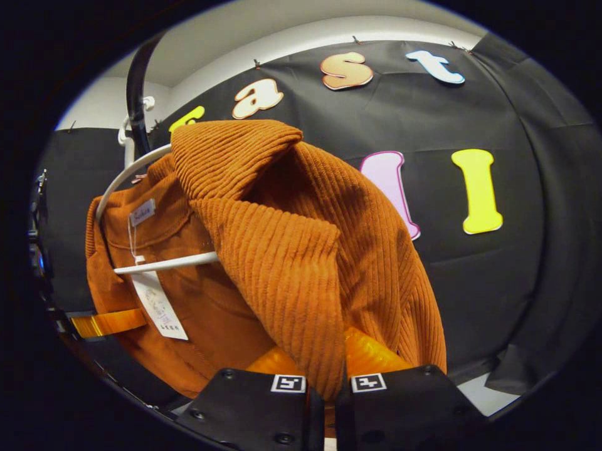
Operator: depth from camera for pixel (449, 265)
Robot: about 17.7 in
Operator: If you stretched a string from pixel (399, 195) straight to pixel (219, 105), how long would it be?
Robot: about 34.5 in
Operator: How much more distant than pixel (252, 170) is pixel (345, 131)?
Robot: about 18.6 in
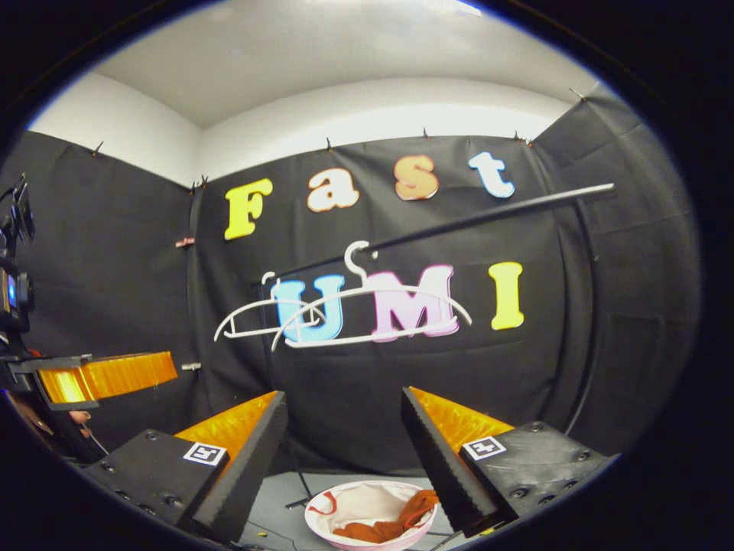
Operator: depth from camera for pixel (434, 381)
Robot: about 33.9 in
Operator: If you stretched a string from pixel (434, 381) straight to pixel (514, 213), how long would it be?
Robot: about 32.5 in
